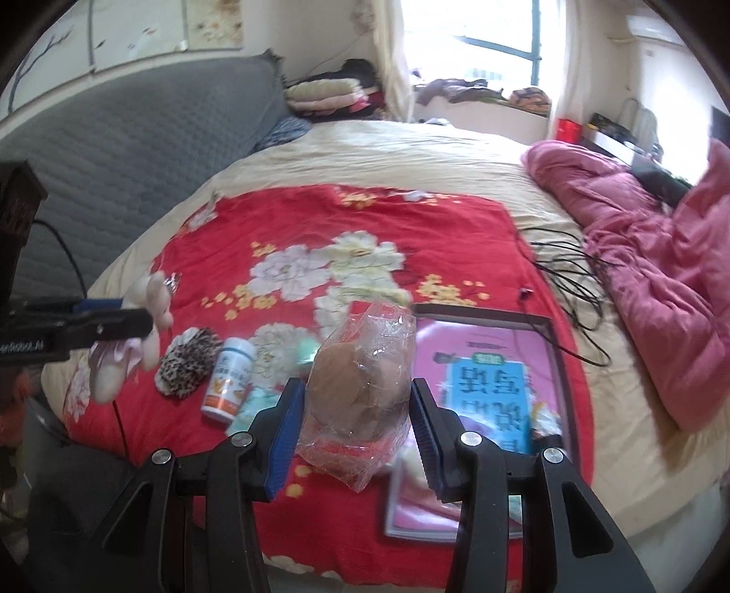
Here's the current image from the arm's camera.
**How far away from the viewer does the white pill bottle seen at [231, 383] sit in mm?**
approx. 315 mm

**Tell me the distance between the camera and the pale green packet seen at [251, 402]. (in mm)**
approx. 312 mm

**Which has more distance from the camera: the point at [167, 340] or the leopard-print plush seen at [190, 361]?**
the point at [167, 340]

